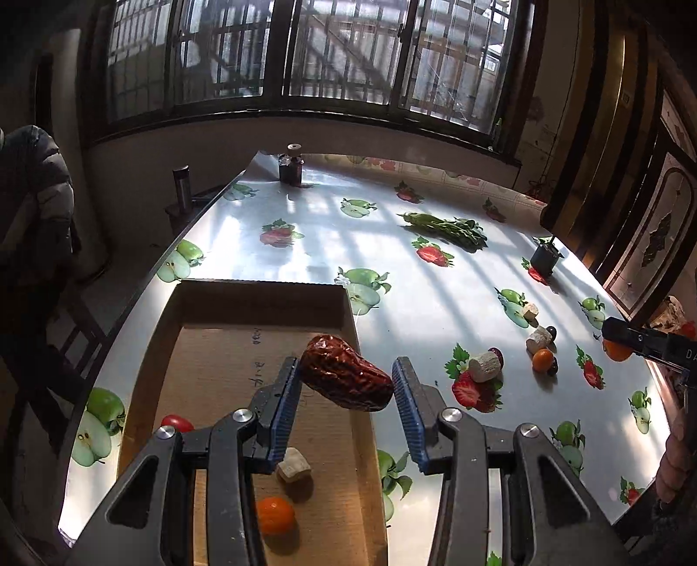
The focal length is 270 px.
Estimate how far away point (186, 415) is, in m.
0.198
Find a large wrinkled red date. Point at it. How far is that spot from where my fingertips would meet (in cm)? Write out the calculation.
Where the fingertips would meet: pixel (346, 363), depth ≈ 13.1 cm
Large wrinkled red date: pixel (332, 368), depth ≈ 10.7 cm
Ahead = object depth − fingertip depth = 10.7 − 13.1 = -2.4 cm
Right of the fingertips ≈ -0.6 cm
Down from the fingertips ≈ -0.4 cm
Straight-line distance = √(ahead² + right² + down²) = √((-2.4)² + (-0.6)² + (-0.4)²) = 2.5 cm
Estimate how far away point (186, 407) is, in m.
0.203
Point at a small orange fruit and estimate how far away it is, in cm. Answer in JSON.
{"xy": [274, 513], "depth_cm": 13.5}
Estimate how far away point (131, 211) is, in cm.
126.9
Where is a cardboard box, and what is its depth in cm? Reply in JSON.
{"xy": [221, 341], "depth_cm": 26.5}
